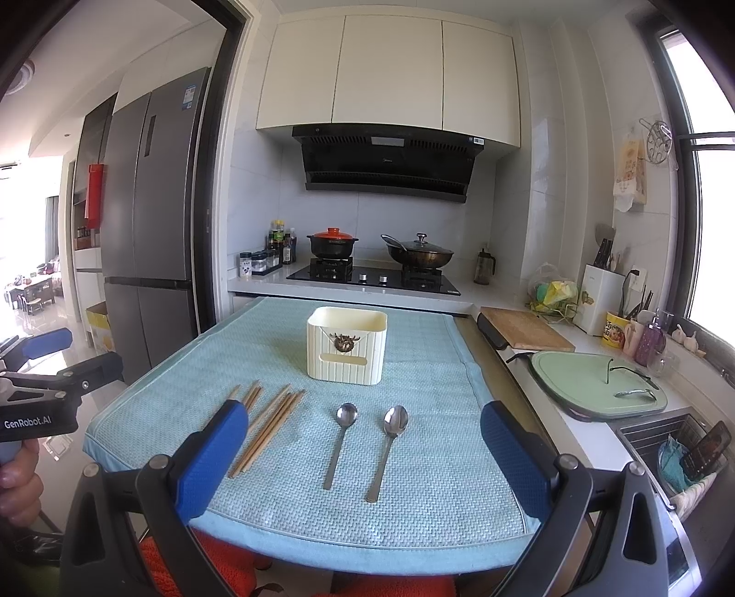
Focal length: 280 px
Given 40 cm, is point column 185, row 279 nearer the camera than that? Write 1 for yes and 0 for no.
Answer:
0
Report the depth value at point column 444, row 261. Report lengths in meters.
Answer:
1.243 m.
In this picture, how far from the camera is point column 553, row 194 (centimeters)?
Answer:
Looks like 92.9 cm.
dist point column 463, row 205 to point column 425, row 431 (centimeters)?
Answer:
Around 137.8 cm, point to point.
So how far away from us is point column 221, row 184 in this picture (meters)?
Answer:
Maybe 0.939 m.
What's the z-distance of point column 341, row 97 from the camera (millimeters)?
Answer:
997 mm or so.
